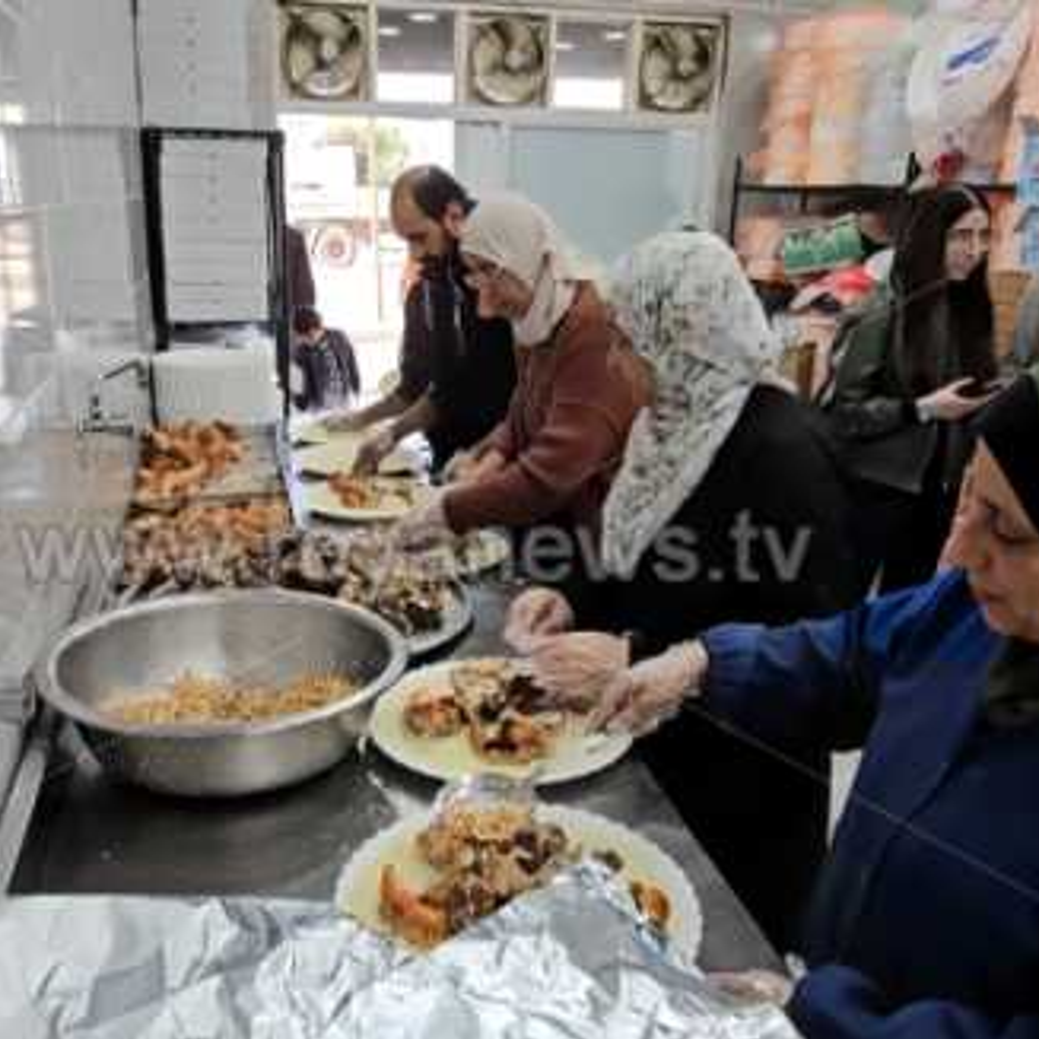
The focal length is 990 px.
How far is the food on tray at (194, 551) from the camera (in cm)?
184.9
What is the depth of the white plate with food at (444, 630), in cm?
162.5
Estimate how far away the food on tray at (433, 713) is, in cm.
131.5
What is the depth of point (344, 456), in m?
2.938
